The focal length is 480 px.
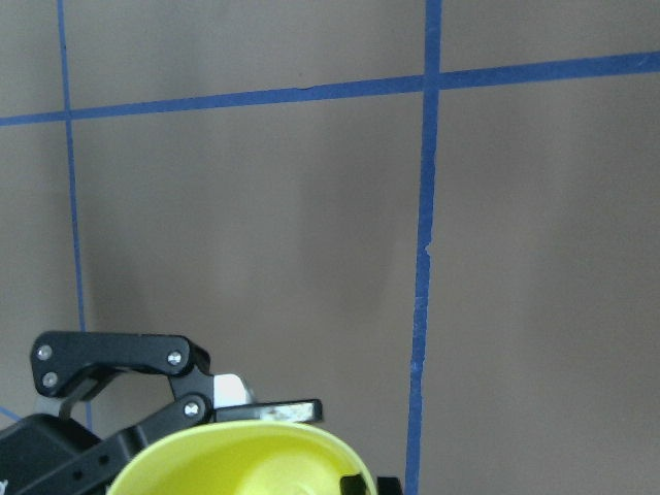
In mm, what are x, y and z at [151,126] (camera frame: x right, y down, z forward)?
(-162, -108, 431)

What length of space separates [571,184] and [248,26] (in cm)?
25.6

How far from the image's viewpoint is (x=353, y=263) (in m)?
0.339

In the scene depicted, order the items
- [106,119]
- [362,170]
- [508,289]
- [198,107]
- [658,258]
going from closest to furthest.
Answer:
[658,258] < [508,289] < [362,170] < [198,107] < [106,119]

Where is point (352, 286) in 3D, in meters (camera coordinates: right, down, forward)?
(0.016, 0.029, 0.343)

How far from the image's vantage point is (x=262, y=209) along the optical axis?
0.377 meters

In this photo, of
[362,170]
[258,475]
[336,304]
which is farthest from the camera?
[336,304]

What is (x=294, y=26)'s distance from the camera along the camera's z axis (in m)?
0.339

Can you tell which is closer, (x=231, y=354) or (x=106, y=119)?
(x=231, y=354)

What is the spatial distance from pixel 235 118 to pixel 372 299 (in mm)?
180

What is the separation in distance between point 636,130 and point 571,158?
0.032 meters

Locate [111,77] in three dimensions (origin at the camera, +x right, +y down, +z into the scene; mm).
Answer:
(-207, -159, 450)

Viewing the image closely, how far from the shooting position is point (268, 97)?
358mm

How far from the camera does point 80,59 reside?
472 millimetres

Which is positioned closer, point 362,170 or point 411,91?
point 411,91

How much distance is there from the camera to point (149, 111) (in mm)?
429

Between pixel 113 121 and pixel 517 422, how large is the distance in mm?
430

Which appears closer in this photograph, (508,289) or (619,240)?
(619,240)

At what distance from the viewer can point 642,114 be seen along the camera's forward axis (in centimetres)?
24.0

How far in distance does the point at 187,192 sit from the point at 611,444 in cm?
35.9

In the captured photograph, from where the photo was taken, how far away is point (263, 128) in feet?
1.198

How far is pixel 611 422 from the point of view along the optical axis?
0.266 m

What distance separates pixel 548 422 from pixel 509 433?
0.99 inches
